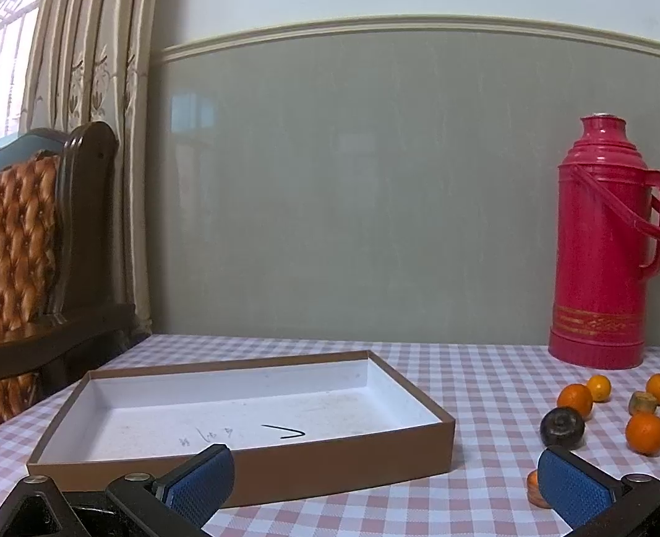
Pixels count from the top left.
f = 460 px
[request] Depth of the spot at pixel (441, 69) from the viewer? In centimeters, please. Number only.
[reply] 71.9
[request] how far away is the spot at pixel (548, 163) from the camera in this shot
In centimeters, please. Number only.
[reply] 69.3
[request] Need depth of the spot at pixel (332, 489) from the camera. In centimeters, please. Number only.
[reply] 31.1
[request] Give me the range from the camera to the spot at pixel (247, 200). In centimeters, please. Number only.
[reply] 80.9
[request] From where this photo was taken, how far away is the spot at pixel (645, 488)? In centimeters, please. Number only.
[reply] 7.3
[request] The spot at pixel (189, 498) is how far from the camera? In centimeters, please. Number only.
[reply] 10.2
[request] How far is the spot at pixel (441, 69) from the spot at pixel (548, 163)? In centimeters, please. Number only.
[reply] 23.8
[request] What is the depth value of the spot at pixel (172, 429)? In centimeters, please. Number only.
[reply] 41.7
